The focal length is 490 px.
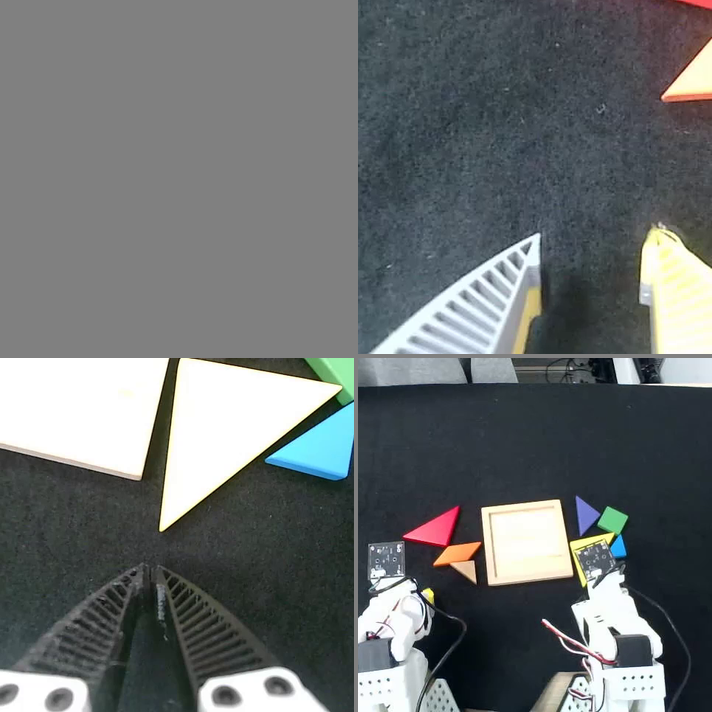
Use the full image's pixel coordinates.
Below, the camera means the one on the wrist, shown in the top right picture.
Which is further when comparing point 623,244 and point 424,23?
point 424,23

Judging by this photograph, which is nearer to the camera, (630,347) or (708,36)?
(630,347)

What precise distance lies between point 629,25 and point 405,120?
0.08 meters

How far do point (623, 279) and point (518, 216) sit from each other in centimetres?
3.5

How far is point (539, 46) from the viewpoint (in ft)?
0.54

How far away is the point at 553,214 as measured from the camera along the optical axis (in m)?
0.14

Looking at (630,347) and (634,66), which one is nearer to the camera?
(630,347)

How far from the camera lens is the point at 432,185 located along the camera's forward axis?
0.15 meters

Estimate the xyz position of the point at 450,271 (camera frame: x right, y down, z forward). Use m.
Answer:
(-0.023, 0.026, 0.140)

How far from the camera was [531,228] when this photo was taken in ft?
0.47

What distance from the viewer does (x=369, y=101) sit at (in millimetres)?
162

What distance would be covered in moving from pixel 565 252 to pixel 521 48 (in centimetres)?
7.0

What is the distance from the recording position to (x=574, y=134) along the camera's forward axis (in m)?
0.16

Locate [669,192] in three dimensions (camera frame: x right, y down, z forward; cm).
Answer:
(4.2, 0.5, 15.1)

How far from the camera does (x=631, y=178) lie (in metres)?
0.15

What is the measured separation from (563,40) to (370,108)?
0.217 ft

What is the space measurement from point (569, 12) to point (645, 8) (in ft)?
0.09

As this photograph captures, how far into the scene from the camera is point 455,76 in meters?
0.16

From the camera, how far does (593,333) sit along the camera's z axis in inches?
5.40

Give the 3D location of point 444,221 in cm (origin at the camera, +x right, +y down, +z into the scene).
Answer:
(-2.5, 1.3, 14.3)

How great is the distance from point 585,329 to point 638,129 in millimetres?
63
